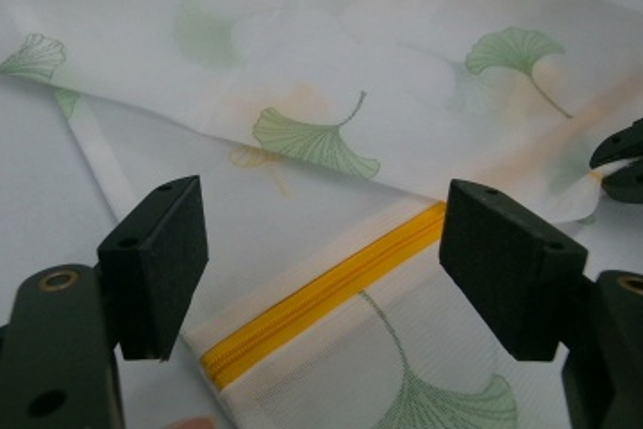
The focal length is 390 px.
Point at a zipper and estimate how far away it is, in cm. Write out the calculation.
Pixel: (322, 290)
Edge pixels: (317, 277), (336, 305)
Size in the image = √((336 - 317)² + (305 - 277)²) = 34 px
True size ≈ 1.2 cm
Depth = focal length · true size / size in the image = 390 · 1.2 / 34 = 13.8 cm
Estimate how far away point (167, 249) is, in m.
0.08
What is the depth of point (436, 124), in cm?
18.2
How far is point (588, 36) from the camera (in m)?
0.22
